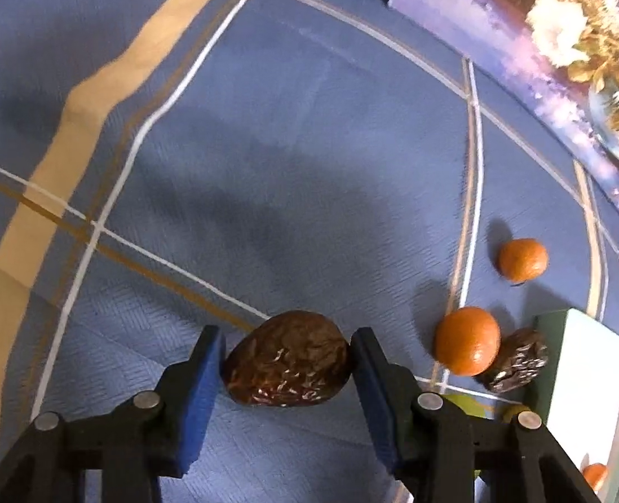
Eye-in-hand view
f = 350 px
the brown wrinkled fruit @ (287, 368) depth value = 10.7 centimetres
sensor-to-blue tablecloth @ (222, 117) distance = 16.4 centimetres
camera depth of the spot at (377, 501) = 15.1 centimetres
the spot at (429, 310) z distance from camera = 18.6 centimetres
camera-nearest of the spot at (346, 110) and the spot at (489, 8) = the spot at (346, 110)
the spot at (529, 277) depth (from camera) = 20.0 centimetres
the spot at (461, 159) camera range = 22.4 centimetres
